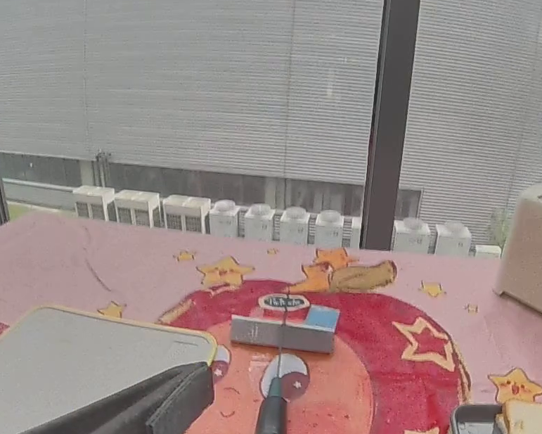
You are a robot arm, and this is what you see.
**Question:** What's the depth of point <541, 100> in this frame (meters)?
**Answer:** Around 0.719 meters.

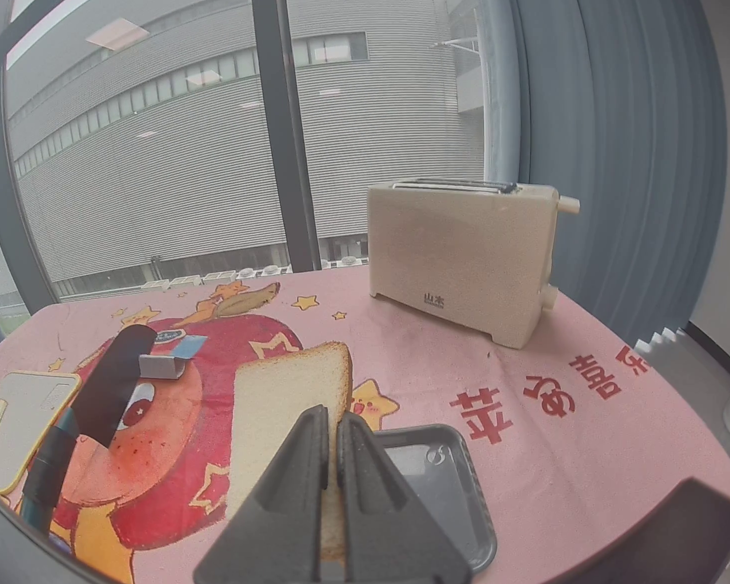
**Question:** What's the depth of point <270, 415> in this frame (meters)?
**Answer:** Around 0.092 meters.

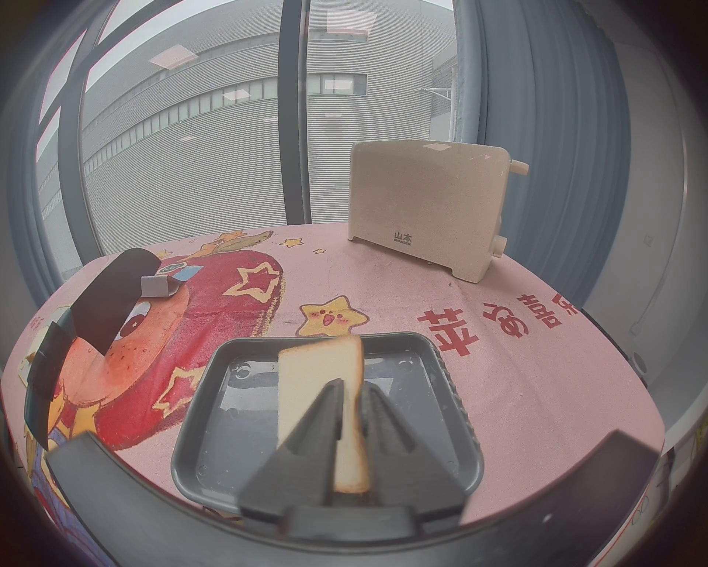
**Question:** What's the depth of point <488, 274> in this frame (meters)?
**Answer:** Around 0.242 meters.

